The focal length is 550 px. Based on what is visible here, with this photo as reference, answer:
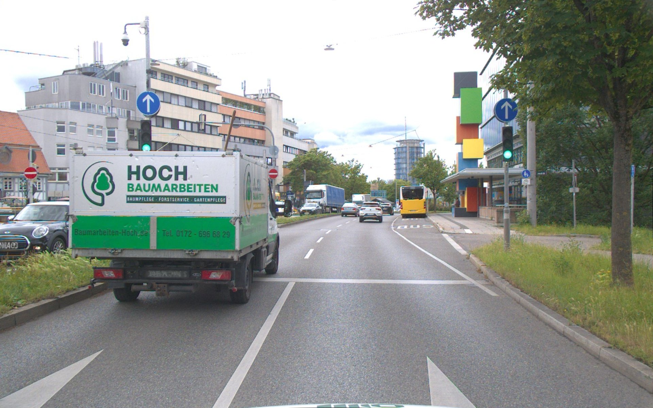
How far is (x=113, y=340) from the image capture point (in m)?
6.19

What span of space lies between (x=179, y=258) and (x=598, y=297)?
521 cm

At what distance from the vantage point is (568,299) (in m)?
7.72

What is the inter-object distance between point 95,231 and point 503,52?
6.21m

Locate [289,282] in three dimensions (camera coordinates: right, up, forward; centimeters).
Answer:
(-79, -148, 1040)

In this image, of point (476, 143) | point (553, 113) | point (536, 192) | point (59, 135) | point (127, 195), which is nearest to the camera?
point (127, 195)

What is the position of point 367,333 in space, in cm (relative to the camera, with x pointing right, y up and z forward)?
(42, -149, 644)

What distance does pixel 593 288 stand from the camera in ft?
27.2

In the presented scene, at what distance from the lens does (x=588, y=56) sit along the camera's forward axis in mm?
7473

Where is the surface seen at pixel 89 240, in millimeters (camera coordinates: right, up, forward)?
(-2737, -426, 6209)

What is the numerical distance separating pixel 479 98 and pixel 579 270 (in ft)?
129

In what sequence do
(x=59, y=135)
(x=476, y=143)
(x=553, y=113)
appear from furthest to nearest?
(x=59, y=135) → (x=476, y=143) → (x=553, y=113)

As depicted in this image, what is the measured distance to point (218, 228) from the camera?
246 inches

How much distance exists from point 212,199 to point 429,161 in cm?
6769

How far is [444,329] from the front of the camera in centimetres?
680

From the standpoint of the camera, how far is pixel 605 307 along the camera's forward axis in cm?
680

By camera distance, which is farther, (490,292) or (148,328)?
(490,292)

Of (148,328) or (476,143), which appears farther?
(476,143)

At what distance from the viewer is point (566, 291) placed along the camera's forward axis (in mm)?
7828

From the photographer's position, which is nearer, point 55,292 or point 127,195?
point 127,195

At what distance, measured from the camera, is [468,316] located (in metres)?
7.57

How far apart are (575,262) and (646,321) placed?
496cm

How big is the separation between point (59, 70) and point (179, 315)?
78.8 meters
